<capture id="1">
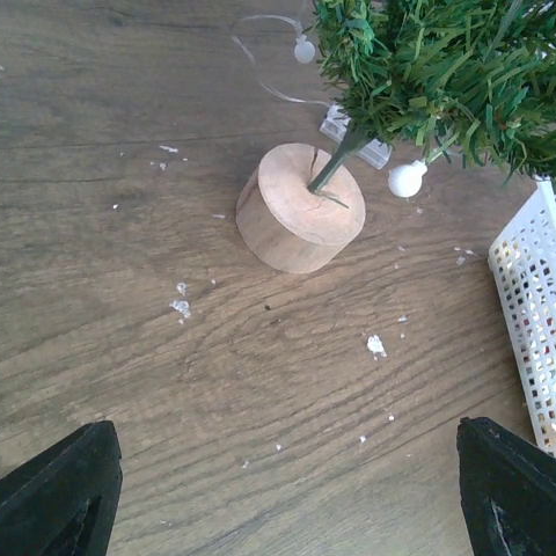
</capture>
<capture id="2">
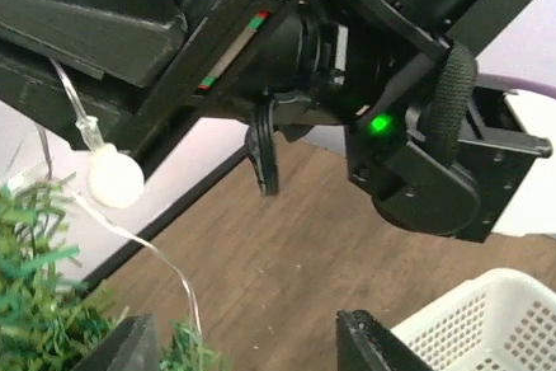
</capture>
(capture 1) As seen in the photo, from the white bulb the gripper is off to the left.
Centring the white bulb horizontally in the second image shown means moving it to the right.
